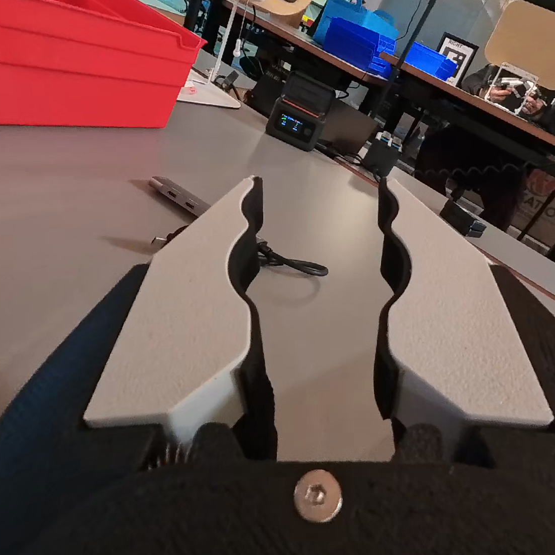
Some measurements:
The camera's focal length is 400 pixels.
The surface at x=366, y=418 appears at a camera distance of 0.231 m.
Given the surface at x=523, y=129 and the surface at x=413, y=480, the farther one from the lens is the surface at x=523, y=129.
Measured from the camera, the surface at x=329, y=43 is 1.822 m away.
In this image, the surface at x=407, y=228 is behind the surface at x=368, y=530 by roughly 0.050 m.
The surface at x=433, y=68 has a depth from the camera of 1.770 m.
